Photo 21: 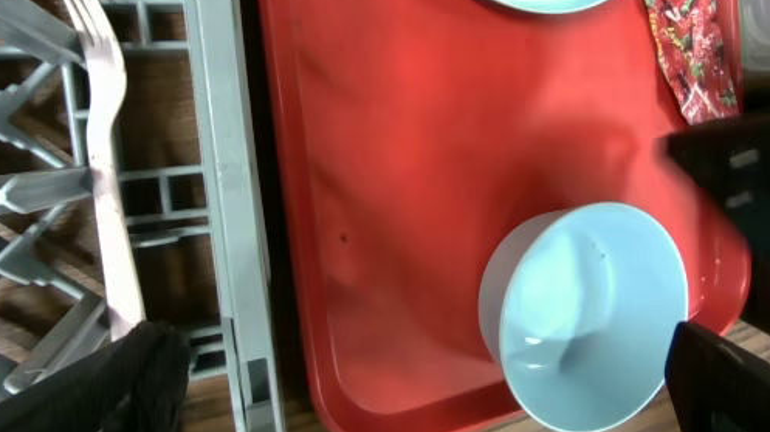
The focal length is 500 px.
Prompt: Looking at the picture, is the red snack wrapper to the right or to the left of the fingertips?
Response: Right

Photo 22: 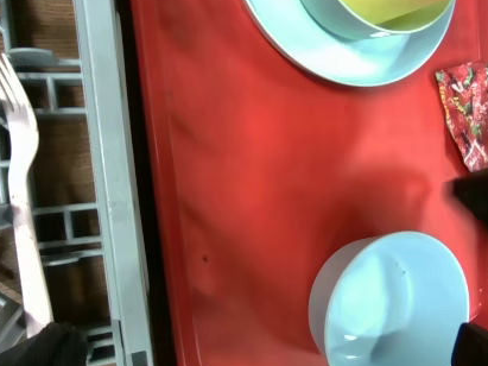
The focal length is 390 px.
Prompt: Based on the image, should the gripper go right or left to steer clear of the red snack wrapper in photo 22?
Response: Left

